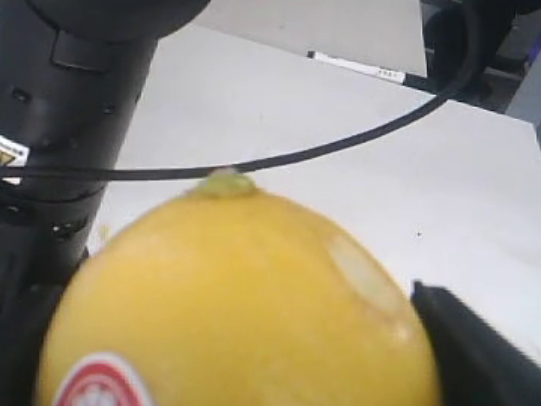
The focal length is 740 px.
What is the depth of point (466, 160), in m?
0.647
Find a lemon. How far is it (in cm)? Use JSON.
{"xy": [245, 370], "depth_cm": 8.0}
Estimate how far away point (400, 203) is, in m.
0.581
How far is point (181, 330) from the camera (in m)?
0.082
